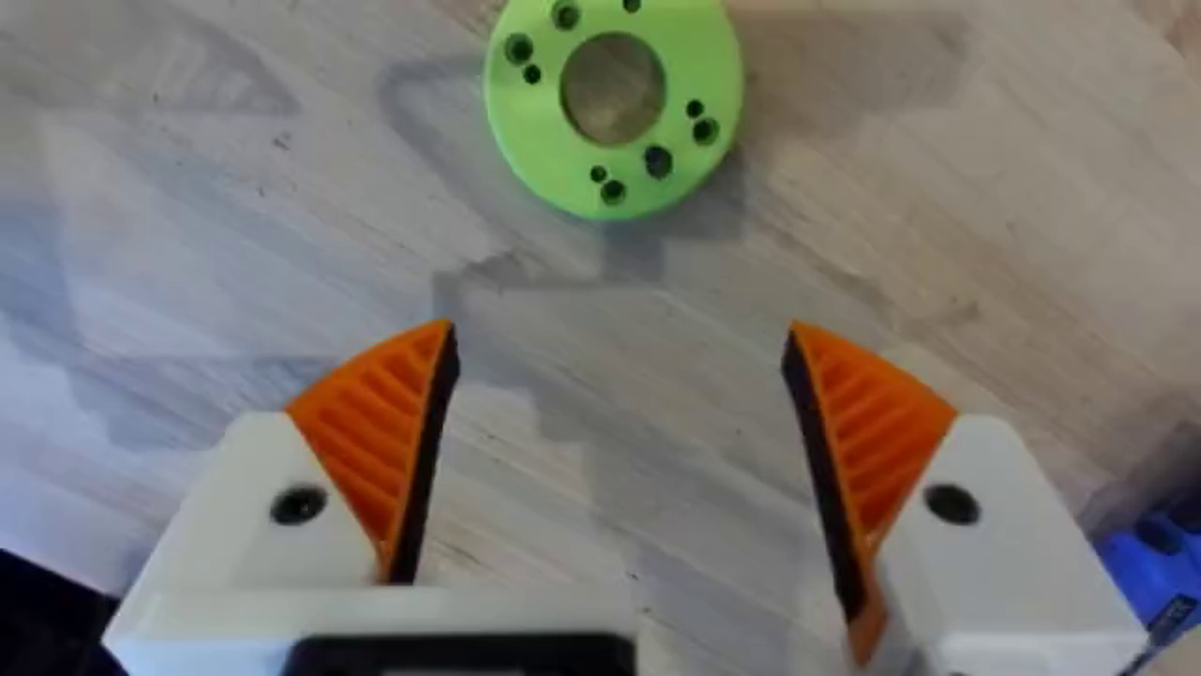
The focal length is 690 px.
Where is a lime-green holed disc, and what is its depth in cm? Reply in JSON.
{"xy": [607, 181], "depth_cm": 24.5}
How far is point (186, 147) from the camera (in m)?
0.256
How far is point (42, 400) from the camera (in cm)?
29.3
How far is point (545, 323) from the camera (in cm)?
28.4
